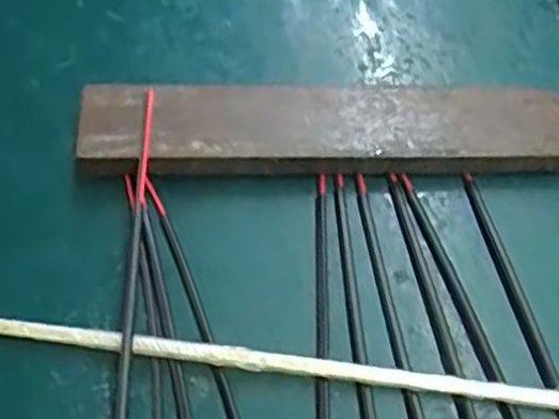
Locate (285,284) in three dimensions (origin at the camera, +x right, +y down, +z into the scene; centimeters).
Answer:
(0.3, 3.0, 27.9)

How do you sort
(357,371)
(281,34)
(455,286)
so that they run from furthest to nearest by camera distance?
1. (281,34)
2. (455,286)
3. (357,371)

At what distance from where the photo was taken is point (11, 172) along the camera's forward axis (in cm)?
30.0

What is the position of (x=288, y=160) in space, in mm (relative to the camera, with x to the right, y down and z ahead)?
(3, -20, 286)

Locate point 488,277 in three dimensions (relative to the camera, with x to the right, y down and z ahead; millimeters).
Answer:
(84, 27, 281)

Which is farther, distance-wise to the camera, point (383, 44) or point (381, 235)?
point (383, 44)

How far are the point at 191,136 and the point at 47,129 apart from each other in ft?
0.23

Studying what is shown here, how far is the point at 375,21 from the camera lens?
1.074 feet

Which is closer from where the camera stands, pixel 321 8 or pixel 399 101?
pixel 399 101

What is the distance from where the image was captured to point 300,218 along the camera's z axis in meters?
0.29

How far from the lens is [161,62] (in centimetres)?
32.1

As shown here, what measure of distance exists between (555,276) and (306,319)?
101mm

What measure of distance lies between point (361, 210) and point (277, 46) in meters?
0.09

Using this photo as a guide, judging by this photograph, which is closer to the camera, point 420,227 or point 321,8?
point 420,227

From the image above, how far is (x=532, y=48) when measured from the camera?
1.058 ft

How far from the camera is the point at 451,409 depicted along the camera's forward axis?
0.847 ft

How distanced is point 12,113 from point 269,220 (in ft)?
0.40

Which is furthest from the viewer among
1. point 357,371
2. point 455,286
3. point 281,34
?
point 281,34

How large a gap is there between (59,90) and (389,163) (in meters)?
0.15

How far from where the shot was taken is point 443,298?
278 millimetres

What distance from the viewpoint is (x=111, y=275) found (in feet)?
0.91

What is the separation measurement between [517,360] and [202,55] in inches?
7.36

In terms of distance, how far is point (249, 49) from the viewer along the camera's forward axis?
1.042ft
